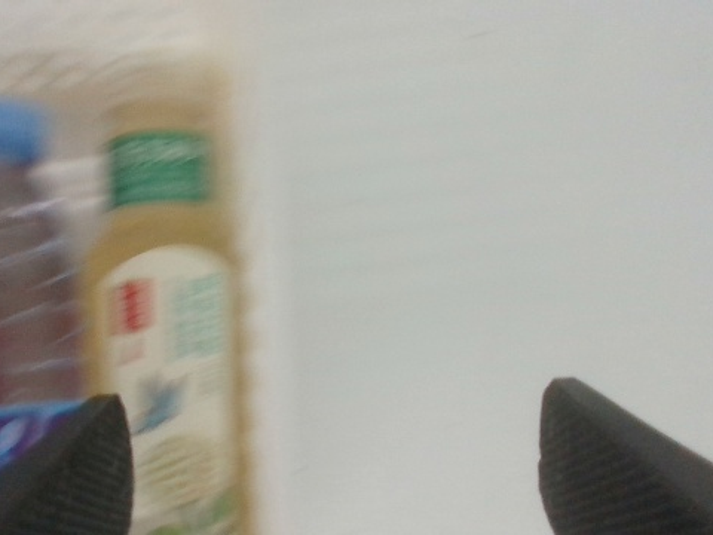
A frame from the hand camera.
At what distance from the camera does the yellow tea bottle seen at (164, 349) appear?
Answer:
Approximately 24.7 centimetres
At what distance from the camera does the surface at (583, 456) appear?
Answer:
Approximately 10.6 centimetres
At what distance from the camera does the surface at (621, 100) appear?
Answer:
Approximately 35.2 centimetres
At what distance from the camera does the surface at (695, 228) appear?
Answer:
Approximately 34.8 centimetres
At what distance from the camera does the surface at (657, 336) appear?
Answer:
Approximately 33.9 centimetres
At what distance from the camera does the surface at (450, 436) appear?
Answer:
Approximately 32.2 centimetres
